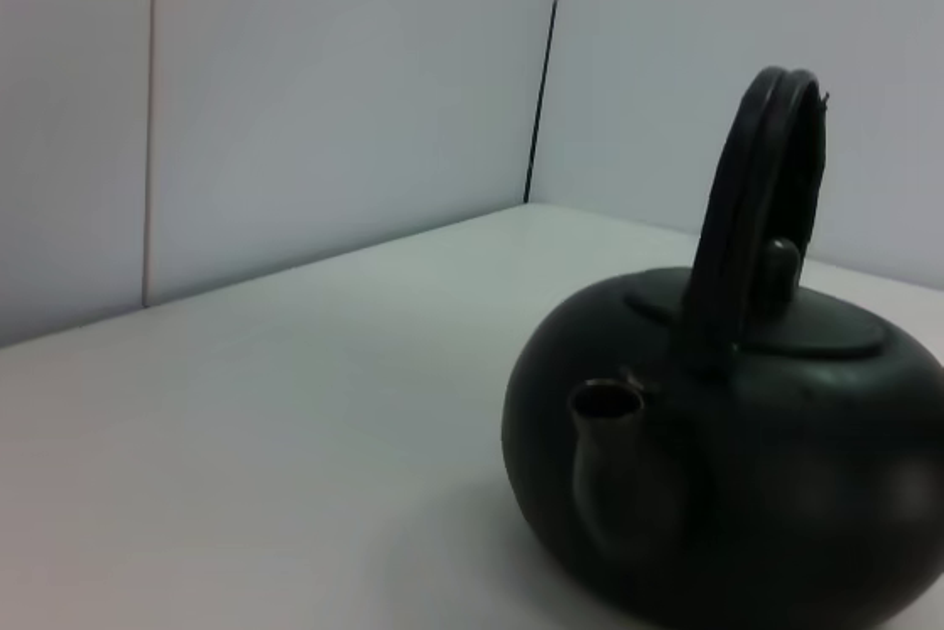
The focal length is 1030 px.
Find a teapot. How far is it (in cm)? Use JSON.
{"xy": [742, 500], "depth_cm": 25.6}
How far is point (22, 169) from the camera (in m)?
0.45
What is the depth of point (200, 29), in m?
0.51
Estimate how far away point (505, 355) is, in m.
0.50
